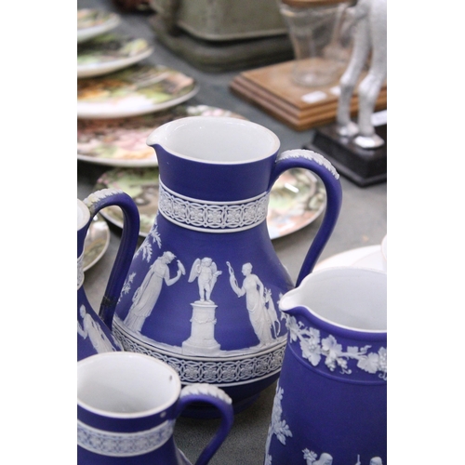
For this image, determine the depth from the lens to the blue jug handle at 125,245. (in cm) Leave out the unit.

68.4

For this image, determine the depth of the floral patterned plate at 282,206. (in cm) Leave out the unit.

100.9

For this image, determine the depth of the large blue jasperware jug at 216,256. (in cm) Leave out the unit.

65.3

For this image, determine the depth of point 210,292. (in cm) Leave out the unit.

65.3

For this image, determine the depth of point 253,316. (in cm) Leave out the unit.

66.2

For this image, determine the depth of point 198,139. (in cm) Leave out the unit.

69.7

